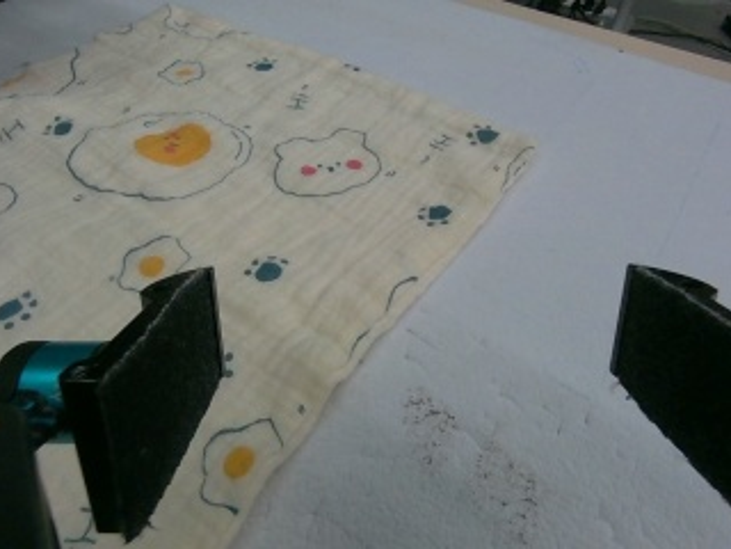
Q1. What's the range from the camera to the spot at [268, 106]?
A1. Around 27.7 cm.

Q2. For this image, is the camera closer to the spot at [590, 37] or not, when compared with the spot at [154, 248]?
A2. No.

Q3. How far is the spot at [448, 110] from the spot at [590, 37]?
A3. Around 14.4 cm.

